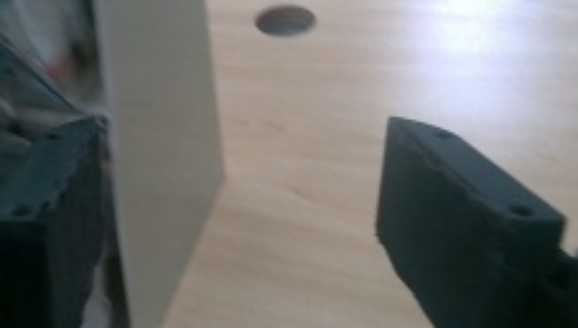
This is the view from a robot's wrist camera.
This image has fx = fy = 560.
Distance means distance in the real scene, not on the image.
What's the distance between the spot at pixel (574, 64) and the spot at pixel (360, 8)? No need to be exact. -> Best guess: 6 inches.
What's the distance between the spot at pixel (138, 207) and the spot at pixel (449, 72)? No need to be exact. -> Best guess: 10 inches.
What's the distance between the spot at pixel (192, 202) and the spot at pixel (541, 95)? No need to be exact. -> Best guess: 10 inches.
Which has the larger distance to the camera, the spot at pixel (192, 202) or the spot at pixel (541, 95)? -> My answer is the spot at pixel (541, 95).
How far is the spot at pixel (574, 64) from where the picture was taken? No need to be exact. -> The spot at pixel (574, 64) sits about 16 inches away.
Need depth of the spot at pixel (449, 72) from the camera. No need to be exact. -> 16 inches or so.
